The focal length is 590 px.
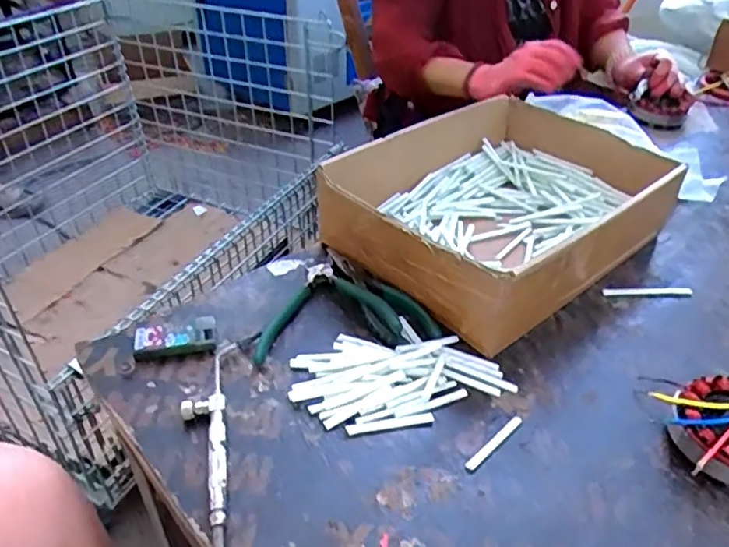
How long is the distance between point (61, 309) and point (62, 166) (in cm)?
44.1

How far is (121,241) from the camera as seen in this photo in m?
1.396

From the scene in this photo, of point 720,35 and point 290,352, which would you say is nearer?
point 290,352

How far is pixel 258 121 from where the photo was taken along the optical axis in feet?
4.533

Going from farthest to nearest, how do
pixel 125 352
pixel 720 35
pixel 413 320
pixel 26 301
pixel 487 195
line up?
pixel 26 301, pixel 720 35, pixel 487 195, pixel 413 320, pixel 125 352

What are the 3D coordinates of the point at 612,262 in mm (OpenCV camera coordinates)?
(254, -11, 609)

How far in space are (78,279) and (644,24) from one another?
150.5 cm

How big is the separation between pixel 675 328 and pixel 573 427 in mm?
173

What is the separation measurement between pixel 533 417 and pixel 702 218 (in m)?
0.396

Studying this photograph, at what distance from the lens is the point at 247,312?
543mm

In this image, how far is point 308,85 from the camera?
49.19 inches

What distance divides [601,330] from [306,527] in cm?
31.9

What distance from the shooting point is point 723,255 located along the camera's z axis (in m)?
0.641

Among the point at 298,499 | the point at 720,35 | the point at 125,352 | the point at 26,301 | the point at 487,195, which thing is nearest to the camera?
the point at 298,499

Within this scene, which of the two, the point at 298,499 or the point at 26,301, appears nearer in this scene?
the point at 298,499

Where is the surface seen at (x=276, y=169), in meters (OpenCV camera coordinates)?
(-0.211, -0.248, 1.419)

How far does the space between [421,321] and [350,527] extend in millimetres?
211

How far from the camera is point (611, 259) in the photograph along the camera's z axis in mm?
602

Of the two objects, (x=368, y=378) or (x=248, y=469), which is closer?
(x=248, y=469)

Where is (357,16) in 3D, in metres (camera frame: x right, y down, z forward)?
(-0.016, -0.555, 1.284)

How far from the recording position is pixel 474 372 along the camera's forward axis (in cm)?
48.6

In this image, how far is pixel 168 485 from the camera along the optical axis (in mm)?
409

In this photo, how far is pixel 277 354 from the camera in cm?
50.3
